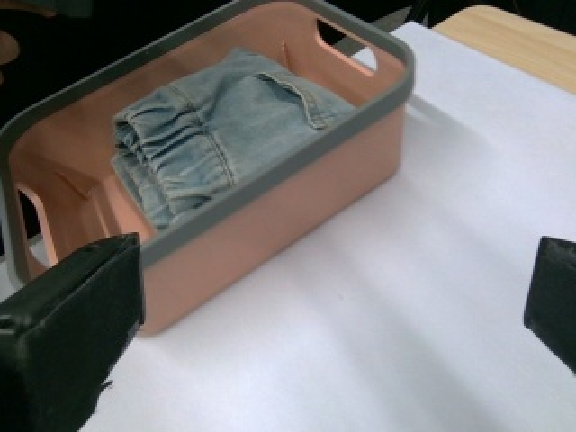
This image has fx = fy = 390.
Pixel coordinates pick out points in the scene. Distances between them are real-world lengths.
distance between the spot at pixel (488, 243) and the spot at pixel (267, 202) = 14.7 cm
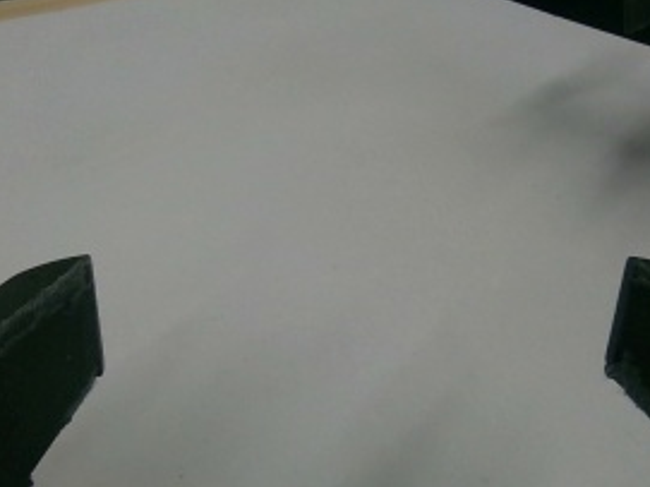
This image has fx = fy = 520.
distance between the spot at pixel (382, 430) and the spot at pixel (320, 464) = 2.5 cm
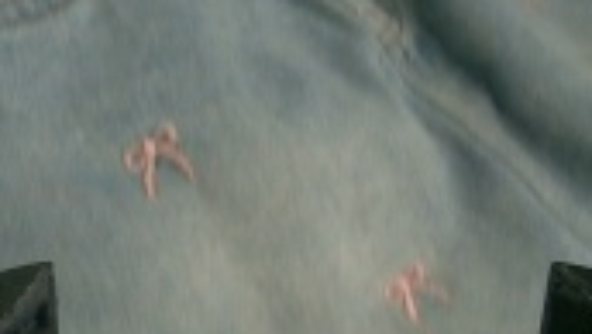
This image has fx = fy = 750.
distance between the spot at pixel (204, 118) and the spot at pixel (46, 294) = 11.5 cm
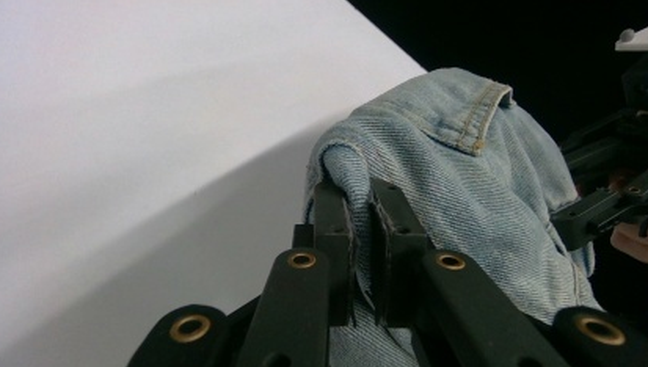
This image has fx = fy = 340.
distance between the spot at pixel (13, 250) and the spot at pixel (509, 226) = 18.0 cm
